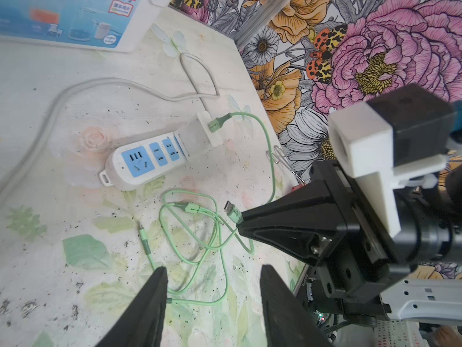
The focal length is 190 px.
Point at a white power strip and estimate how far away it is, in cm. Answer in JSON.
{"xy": [142, 160], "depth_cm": 25.8}
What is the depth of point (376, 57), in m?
0.552
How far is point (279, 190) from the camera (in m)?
0.555
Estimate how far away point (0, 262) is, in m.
0.162
